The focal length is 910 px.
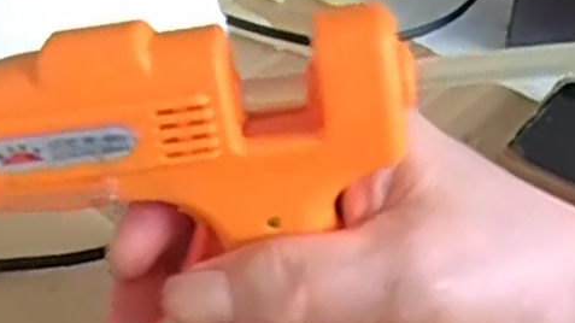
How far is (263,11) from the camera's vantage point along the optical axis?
492 millimetres

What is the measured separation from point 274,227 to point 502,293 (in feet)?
0.182

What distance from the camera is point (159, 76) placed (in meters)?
0.192

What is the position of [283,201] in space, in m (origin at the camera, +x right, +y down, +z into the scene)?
(-0.001, 0.009, 0.208)

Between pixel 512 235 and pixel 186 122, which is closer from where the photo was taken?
pixel 186 122

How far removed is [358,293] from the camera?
20.1 cm

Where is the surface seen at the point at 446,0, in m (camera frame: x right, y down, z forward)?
(0.087, -0.088, 0.497)

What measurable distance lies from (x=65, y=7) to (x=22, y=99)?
22.9 cm

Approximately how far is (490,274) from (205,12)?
28.2 cm

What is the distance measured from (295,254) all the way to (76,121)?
5.5 centimetres

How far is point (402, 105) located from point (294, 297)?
0.158 feet

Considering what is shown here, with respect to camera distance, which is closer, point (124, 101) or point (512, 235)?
point (124, 101)

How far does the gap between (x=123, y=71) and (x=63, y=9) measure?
235 millimetres

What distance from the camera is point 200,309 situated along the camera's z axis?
7.98 inches

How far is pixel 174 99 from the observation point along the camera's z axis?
194 mm

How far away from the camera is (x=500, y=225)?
0.707 feet

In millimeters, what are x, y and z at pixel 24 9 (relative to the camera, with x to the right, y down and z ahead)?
(-114, -66, 406)

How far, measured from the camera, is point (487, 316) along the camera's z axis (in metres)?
0.209

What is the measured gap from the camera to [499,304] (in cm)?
21.0

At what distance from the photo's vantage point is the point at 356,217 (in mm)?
221
